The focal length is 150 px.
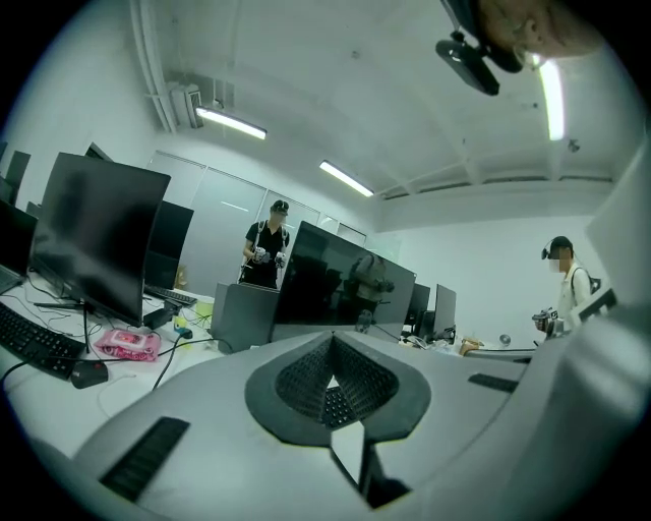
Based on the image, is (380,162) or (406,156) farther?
(380,162)

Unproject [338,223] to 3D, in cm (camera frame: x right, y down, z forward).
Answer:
(23.7, -82.5, 352.4)

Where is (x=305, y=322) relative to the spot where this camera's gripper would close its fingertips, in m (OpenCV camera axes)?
(-0.068, 0.116, 0.281)

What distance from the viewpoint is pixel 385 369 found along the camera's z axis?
0.200 ft

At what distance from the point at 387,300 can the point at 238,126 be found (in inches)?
113.22

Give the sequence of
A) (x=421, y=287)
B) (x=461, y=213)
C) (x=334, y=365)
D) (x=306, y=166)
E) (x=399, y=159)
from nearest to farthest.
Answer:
1. (x=334, y=365)
2. (x=421, y=287)
3. (x=461, y=213)
4. (x=399, y=159)
5. (x=306, y=166)

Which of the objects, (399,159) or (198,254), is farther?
(399,159)

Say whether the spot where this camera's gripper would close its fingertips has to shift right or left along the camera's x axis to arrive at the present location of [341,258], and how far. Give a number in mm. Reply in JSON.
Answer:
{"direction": "right", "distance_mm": 30}

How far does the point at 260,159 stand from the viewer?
101.14 inches

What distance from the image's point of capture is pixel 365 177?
3.451 meters

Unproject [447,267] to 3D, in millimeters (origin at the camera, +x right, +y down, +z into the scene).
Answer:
(2102, 150, 2322)

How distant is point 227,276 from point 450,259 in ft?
12.993

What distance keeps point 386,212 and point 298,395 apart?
4.447 metres

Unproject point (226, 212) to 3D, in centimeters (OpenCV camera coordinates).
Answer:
(-179.6, -82.3, 236.9)

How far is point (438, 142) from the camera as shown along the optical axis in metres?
1.848

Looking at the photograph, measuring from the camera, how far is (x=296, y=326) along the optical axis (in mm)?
378

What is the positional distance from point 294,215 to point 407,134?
2.539m

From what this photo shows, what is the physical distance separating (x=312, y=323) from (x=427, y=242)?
3.162 metres

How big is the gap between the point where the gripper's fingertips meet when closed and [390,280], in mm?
508

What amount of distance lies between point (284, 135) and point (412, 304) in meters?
3.765

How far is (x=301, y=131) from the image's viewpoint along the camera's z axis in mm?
2530

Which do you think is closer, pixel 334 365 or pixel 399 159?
pixel 334 365

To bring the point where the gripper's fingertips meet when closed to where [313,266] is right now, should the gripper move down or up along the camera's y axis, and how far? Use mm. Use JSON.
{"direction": "up", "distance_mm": 34}

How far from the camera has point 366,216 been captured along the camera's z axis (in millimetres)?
3949

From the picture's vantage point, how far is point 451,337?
3.535ft

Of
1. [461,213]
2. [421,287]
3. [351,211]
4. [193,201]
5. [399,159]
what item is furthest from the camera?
[351,211]

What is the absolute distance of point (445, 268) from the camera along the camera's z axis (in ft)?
7.713
